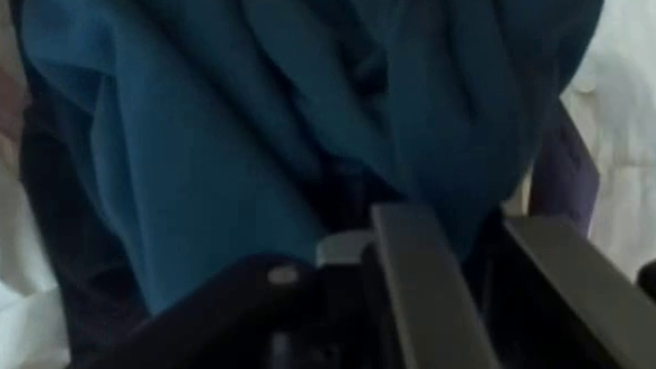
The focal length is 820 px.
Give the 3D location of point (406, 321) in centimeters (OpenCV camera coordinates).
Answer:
(0.9, 1.7, 10.4)

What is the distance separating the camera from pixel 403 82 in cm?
13.7

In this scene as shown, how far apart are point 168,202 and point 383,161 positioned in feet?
0.13

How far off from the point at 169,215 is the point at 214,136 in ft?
0.05

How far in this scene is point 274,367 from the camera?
0.12 m

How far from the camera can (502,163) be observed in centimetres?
13.9

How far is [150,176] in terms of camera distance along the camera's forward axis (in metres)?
0.14

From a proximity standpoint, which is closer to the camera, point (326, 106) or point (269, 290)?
point (269, 290)

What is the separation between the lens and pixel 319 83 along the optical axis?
0.471 feet

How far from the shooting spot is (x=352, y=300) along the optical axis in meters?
0.12

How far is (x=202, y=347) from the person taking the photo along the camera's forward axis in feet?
0.34

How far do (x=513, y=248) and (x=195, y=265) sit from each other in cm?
5.4

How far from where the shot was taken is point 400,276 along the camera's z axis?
115mm

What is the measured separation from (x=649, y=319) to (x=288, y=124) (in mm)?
67

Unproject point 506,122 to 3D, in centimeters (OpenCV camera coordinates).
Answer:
(3.0, -1.1, 13.8)

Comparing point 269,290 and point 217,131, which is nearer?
point 269,290

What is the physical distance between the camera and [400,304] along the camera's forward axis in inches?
4.26

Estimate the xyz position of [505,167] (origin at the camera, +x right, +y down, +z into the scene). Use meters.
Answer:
(0.029, -0.003, 0.139)

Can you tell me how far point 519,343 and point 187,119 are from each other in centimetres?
6.6
